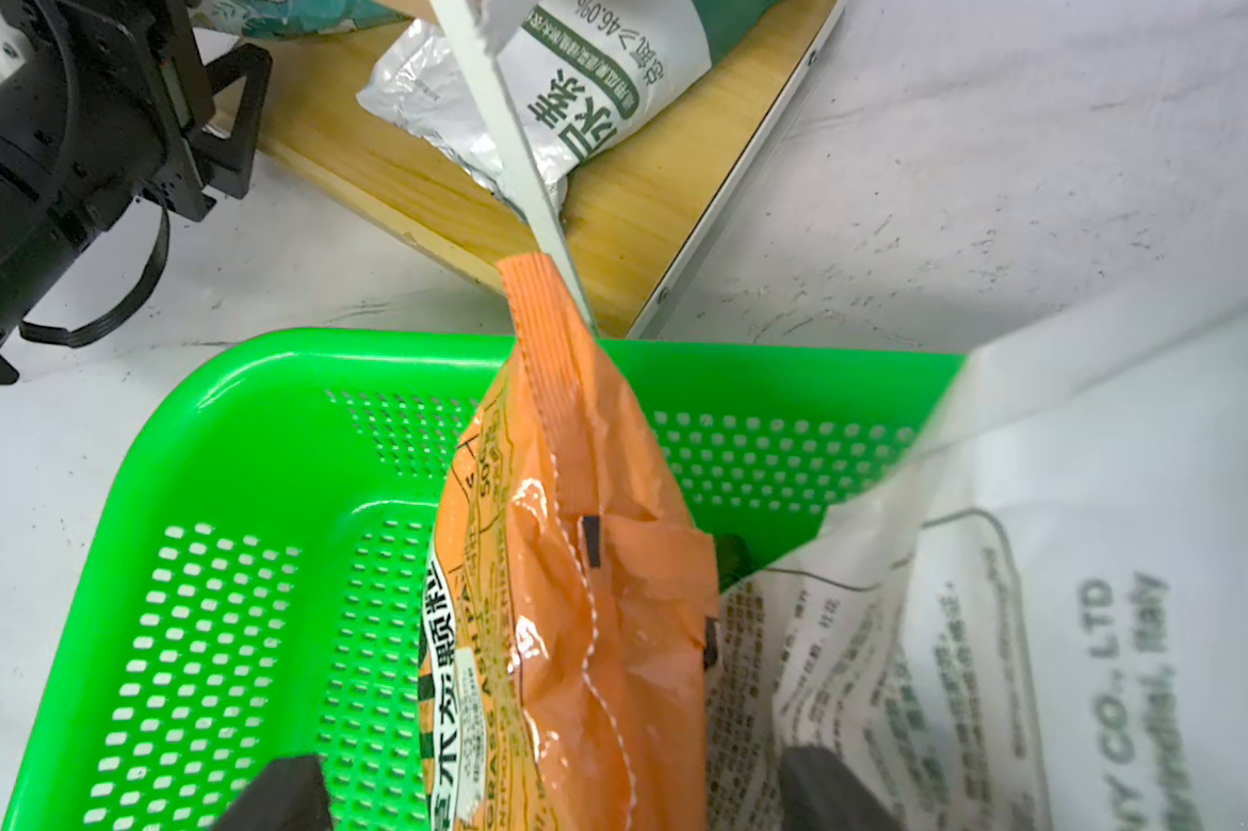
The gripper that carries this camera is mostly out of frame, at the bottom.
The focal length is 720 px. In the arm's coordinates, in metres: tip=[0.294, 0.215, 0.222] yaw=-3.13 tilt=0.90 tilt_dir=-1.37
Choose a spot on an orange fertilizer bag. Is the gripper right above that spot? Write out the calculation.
Orange fertilizer bag: at (572, 621)
Where the gripper would land: (595, 772)
Offset right in the image ≈ -0.004 m
Offset up in the image ≈ 0.025 m
Image right, in the arm's axes = (cos(yaw), sin(yaw)) = (cos(-3.13), sin(-3.13)) = (-1.000, -0.012)
Image up, in the arm's axes = (-sin(yaw), cos(yaw)) = (0.012, -1.000)
Move = offset right × image right + offset up × image up = -0.004 × (-1.000, -0.012) + 0.025 × (0.012, -1.000) = (0.004, -0.025) m
Goal = tip + move = (0.294, 0.215) + (0.004, -0.025) = (0.298, 0.190) m
Length of the move = √(0.004² + (-0.025)²) = 0.025 m
Lined up (within 0.02 m)? 0.025 ≥ 0.02, so no
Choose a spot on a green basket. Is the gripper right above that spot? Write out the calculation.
Green basket: at (217, 642)
Where the gripper would land: (595, 772)
Offset right in the image ≈ -0.168 m
Offset up in the image ≈ 0.033 m
Image right, in the arm's axes = (cos(yaw), sin(yaw)) = (cos(-3.13), sin(-3.13)) = (-1.000, -0.012)
Image up, in the arm's axes = (-sin(yaw), cos(yaw)) = (0.012, -1.000)
Move = offset right × image right + offset up × image up = -0.168 × (-1.000, -0.012) + 0.033 × (0.012, -1.000) = (0.168, -0.031) m
Goal = tip + move = (0.294, 0.215) + (0.168, -0.031) = (0.462, 0.184) m
Length of the move = √(0.168² + (-0.031)²) = 0.171 m
Lined up (within 0.02 m)? 0.171 ≥ 0.02, so no
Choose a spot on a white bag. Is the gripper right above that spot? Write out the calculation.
White bag: at (1189, 700)
Where the gripper would land: (595, 772)
Offset right in the image ≈ 0.064 m
Offset up in the image ≈ 0.010 m
Image right, in the arm's axes = (cos(yaw), sin(yaw)) = (cos(-3.13), sin(-3.13)) = (-1.000, -0.012)
Image up, in the arm's axes = (-sin(yaw), cos(yaw)) = (0.012, -1.000)
Move = offset right × image right + offset up × image up = 0.064 × (-1.000, -0.012) + 0.010 × (0.012, -1.000) = (-0.064, -0.011) m
Goal = tip + move = (0.294, 0.215) + (-0.064, -0.011) = (0.230, 0.204) m
Length of the move = √((-0.064)² + (-0.011)²) = 0.065 m
Lined up (within 0.02 m)? 0.065 ≥ 0.02, so no
